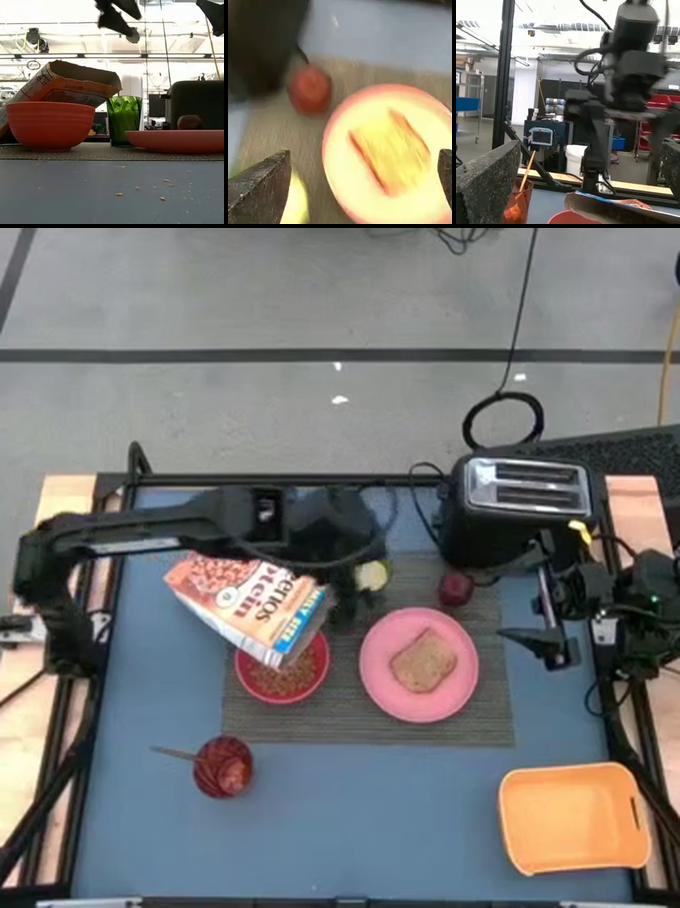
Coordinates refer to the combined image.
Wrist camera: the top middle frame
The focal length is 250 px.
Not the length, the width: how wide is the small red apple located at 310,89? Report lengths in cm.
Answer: Maybe 5.7 cm.
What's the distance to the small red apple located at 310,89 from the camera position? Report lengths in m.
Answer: Around 0.324 m.
